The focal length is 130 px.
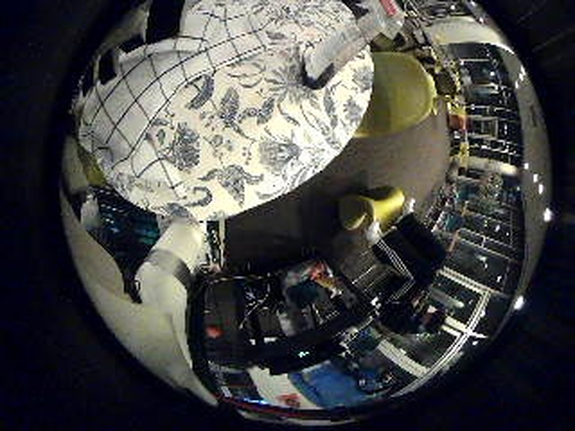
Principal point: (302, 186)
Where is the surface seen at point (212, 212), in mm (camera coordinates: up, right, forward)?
(-66, -186, 232)

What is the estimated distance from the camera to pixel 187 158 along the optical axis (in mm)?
197

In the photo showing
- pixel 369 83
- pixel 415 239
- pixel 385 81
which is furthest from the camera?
pixel 415 239

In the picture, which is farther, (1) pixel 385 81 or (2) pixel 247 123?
(1) pixel 385 81

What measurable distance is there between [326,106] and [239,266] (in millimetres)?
1421

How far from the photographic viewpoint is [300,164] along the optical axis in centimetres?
29.5

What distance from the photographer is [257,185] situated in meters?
0.26

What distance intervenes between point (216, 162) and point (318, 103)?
0.825 ft

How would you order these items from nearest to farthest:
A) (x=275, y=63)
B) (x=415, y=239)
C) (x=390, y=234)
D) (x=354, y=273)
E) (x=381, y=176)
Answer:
1. (x=275, y=63)
2. (x=415, y=239)
3. (x=390, y=234)
4. (x=381, y=176)
5. (x=354, y=273)

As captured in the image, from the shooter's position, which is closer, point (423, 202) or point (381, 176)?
point (381, 176)

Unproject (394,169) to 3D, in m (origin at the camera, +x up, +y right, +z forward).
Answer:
(0.139, 1.217, 1.675)

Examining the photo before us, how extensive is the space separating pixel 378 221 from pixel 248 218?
1.03 meters

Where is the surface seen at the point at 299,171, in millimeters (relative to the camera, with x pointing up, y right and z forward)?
(18, -16, 296)

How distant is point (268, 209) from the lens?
1.09 m

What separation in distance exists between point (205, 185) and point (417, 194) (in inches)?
122.47

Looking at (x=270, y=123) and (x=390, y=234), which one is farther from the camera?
(x=390, y=234)

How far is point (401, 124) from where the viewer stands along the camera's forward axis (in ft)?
1.89

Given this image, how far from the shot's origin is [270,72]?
0.23 meters

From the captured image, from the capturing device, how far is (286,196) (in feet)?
3.72

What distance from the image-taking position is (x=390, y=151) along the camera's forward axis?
1.58m

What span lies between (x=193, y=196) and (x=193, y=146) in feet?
0.31

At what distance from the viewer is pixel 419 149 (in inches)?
76.62

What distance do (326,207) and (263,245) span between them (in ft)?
2.29
